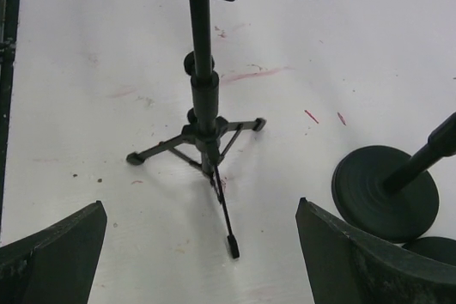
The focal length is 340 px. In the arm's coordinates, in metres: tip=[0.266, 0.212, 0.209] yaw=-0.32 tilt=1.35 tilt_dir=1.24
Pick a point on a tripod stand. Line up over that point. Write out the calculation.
Tripod stand: pixel (205, 130)
Spot straight below the gripper: (201, 282)
Offset right in the image ≈ 0.002 m
Offset up in the image ≈ 0.095 m
Image right, in the arm's axes = (cos(yaw), sin(yaw)) = (cos(-0.32), sin(-0.32)) = (0.949, -0.315)
Image up, in the arm's axes = (-sin(yaw), cos(yaw)) = (0.315, 0.949)
Move = offset right · image right + offset up · image up = 0.002 · (0.949, -0.315) + 0.095 · (0.315, 0.949) = (0.032, 0.090) m
Goal = tip + move = (0.266, 0.212) + (0.032, 0.090) = (0.298, 0.302) m
Distance to move = √(0.032² + 0.090²) = 0.096 m
Lined up before the move (within 0.02 m)? 0.096 ≥ 0.02, so no
